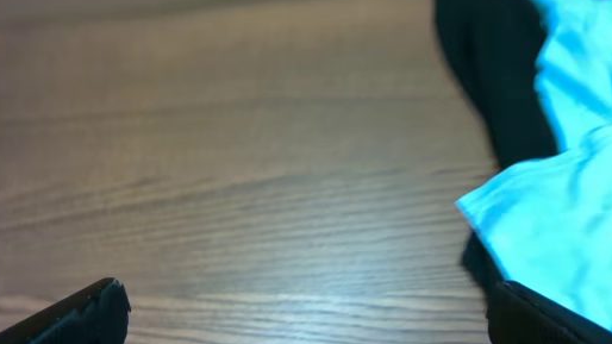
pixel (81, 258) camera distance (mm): 391
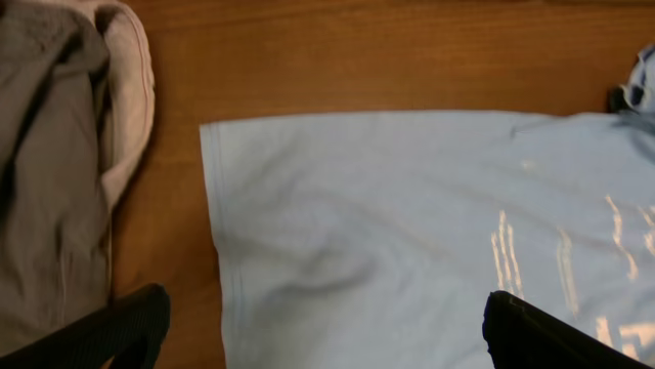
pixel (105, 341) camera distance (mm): 70
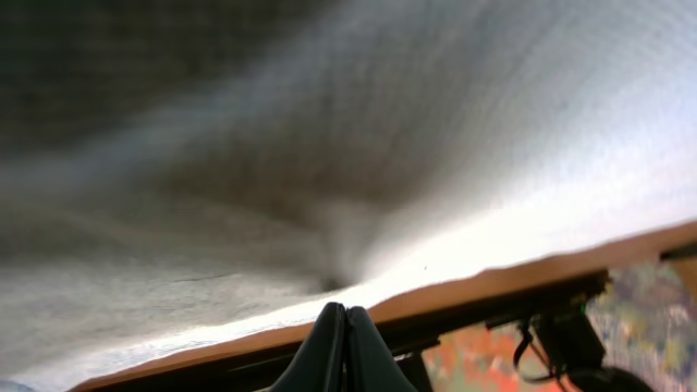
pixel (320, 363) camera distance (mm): 63
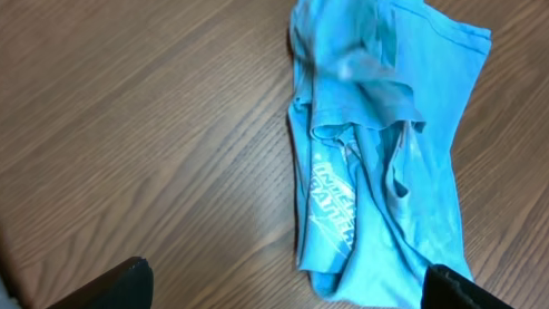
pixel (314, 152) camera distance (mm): 338
